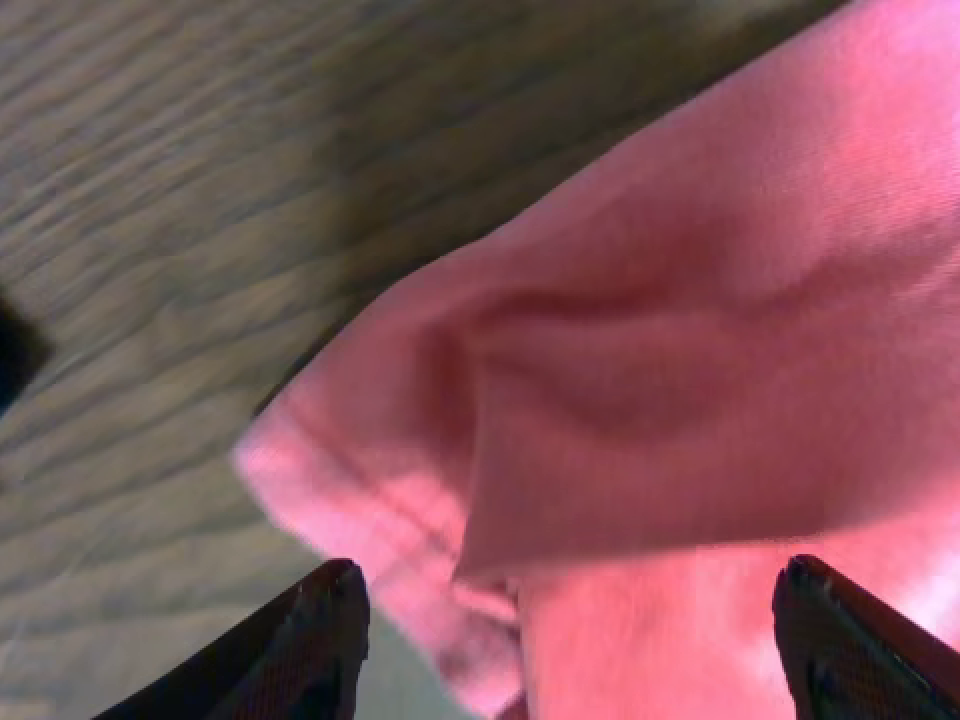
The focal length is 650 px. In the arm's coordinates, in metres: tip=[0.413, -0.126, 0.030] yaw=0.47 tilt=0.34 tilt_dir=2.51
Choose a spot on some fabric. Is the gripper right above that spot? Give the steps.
Fabric: pixel (823, 341)
Spot straight below the gripper: (587, 529)
Gap right in the image ≈ 0.040 m
Gap up in the image ≈ 0.034 m
Image right, in the arm's axes = (cos(yaw), sin(yaw)) = (cos(0.47), sin(0.47)) = (0.892, 0.453)
Image up, in the arm's axes = (-sin(yaw), cos(yaw)) = (-0.453, 0.892)
Move = gap right × image right + gap up × image up = 0.040 × (0.892, 0.453) + 0.034 × (-0.453, 0.892) = (0.020, 0.048) m
Target = tip + move = (0.413, -0.126) + (0.020, 0.048) = (0.433, -0.078) m
Distance to move = √(0.020² + 0.048²) = 0.052 m
Lined up (within 0.02 m)? 0.052 ≥ 0.02, so no
